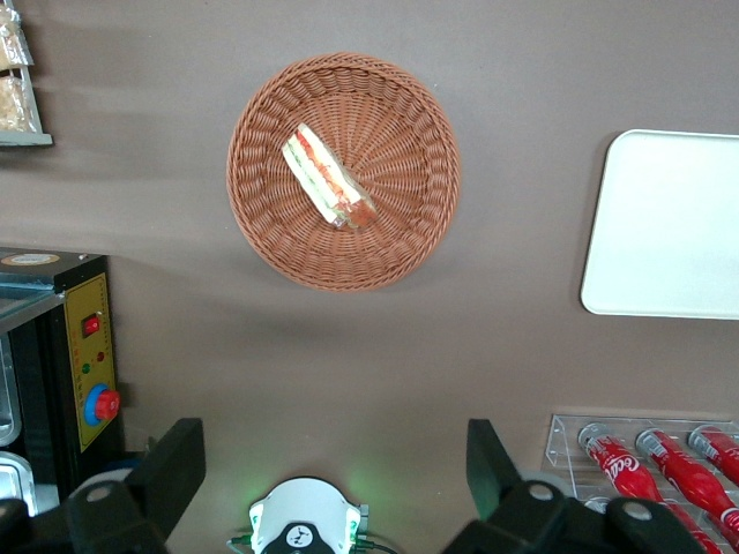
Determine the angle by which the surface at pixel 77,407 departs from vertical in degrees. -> Approximately 8°.
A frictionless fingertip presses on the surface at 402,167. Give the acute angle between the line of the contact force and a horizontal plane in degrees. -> Approximately 86°.
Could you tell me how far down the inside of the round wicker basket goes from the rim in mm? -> Approximately 47mm.
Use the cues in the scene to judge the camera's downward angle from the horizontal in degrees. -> Approximately 75°.
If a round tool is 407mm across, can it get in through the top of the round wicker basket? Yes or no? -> No.
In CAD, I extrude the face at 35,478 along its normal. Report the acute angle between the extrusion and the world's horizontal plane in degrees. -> Approximately 83°.
